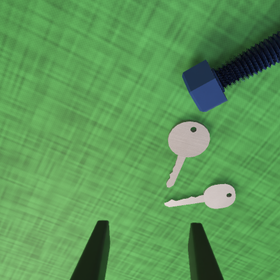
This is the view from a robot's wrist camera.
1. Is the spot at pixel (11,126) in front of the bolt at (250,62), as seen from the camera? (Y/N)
N
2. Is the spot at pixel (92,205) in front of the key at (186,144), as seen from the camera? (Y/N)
N
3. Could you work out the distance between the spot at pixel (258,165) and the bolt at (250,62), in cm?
Just about 8.6 centimeters.
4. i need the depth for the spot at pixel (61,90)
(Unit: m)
About 0.205 meters from the camera.
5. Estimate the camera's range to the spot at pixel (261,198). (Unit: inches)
Depth: 9.7 inches.
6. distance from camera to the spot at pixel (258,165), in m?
0.230 meters from the camera.
